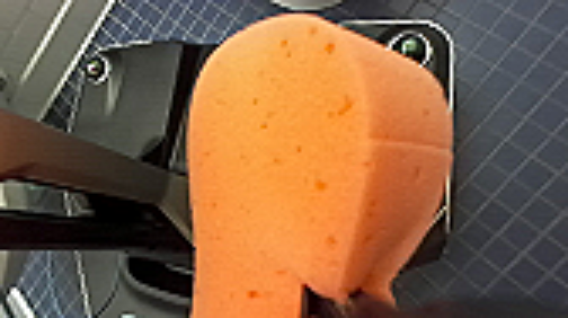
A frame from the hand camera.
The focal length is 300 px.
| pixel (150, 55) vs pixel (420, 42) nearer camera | pixel (420, 42) |
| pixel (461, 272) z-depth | 23.6 inches |
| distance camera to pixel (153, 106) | 20.3 inches |
